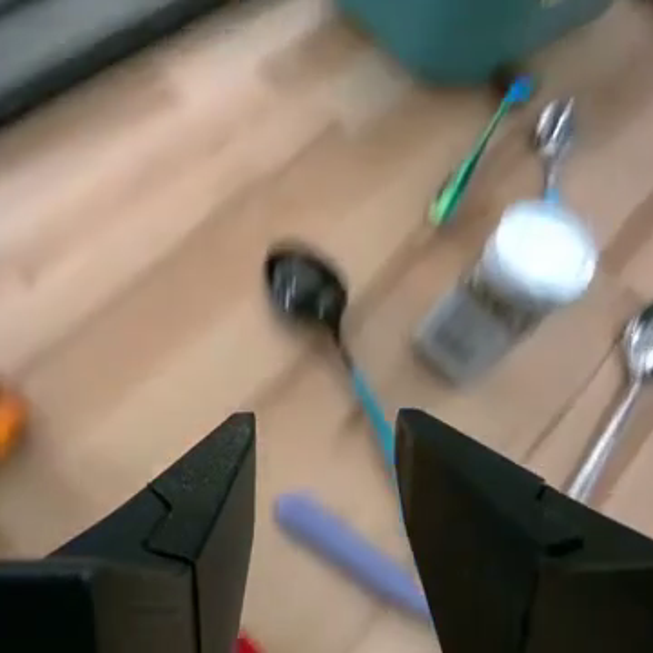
Prompt: Printing this photo line by line beginning at the top, would the white-capped shaker at x=503, y=289 start printing later than the blue handle at x=370, y=405?
Response: no

Prompt: If a gripper meant to grasp the leftmost of the white-capped shaker at x=503, y=289 or the blue handle at x=370, y=405 in the image slipped onto the other one, which did it end up grasping?
Response: the white-capped shaker

Prompt: Shove the white-capped shaker at x=503, y=289 away from the blue handle at x=370, y=405: does it go left or right in this picture?
Response: right

Prompt: With the gripper at the image centre, which of its sides is less likely to bump the metal spoon at x=641, y=363, left or right?
Response: left

